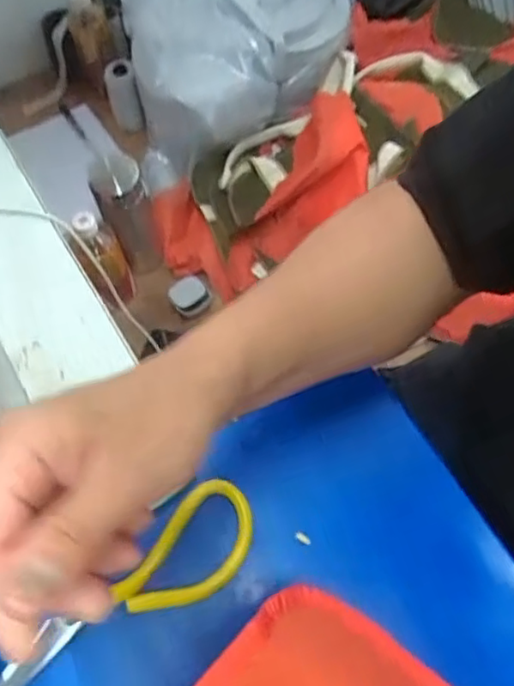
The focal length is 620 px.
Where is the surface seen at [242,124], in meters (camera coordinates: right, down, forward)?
(-0.024, -0.350, 1.010)

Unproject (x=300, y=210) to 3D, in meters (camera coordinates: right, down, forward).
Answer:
(0.065, -0.197, 0.935)

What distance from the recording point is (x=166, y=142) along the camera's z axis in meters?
0.99

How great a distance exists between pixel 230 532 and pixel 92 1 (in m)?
1.08

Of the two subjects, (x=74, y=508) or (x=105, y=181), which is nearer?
(x=74, y=508)

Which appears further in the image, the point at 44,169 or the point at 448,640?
the point at 44,169

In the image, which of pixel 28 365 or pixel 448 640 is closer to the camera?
pixel 448 640

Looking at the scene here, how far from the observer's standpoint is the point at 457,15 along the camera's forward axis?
1.08 meters

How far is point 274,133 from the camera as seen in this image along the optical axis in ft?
3.44

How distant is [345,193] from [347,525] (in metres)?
0.64

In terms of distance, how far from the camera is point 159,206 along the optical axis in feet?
3.27

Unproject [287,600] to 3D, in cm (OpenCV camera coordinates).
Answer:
(1.6, 13.6, 32.5)

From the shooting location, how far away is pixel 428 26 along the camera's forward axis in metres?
1.14

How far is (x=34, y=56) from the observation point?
1.19 m

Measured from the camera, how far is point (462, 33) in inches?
42.22

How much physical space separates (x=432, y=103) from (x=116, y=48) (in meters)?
0.61

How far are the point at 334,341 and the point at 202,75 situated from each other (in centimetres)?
70.8

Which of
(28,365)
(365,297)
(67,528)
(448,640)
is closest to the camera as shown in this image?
(67,528)

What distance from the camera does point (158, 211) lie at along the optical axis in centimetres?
99.3

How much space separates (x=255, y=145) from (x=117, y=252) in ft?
1.04

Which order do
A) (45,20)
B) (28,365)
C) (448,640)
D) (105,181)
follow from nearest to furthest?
1. (448,640)
2. (28,365)
3. (105,181)
4. (45,20)

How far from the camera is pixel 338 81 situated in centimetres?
100.5

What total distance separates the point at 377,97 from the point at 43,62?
66.7 centimetres
